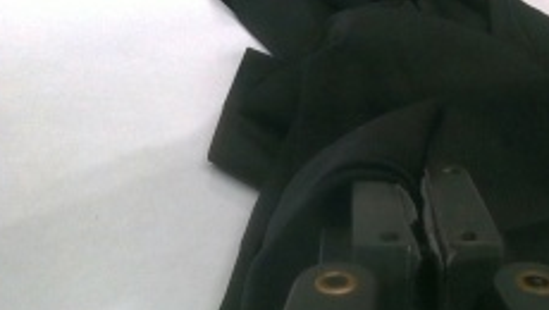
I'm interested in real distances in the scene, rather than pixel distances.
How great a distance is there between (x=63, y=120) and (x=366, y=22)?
0.354 feet

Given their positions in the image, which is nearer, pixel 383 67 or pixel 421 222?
pixel 421 222

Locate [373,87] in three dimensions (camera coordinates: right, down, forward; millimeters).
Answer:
(36, -24, 182)

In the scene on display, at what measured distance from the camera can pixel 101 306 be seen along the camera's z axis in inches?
5.99

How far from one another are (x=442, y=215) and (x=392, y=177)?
0.078 ft

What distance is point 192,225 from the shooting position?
0.171 metres

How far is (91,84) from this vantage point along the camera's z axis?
0.620 feet

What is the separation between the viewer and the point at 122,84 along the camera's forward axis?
0.632 ft

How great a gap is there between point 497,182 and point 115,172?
5.33 inches

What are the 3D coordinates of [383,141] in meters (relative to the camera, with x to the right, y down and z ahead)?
(0.027, -0.003, 0.127)

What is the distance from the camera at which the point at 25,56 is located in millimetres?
188

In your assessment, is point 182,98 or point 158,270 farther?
point 182,98

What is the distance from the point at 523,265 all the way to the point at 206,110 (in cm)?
14.3

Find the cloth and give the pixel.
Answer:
(471, 122)

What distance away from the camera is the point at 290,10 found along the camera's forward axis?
23.2 centimetres

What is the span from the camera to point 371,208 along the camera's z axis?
90 mm

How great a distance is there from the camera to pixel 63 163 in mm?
171

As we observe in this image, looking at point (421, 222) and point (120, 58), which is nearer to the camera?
point (421, 222)
